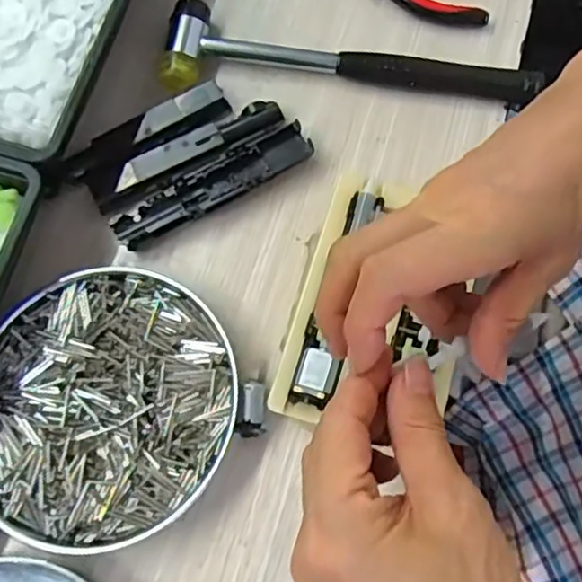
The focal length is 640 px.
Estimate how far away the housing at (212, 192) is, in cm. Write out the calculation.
Opposite edges: (117, 239), (306, 137)
Physical size ≈ 12.7 cm
Apparent size = sqrt((306 - 117)^2 + (239 - 137)^2) = 215 px
Depth = focal length * physical size / apparent size = 640 * 12.7 / 215 = 37.8 cm
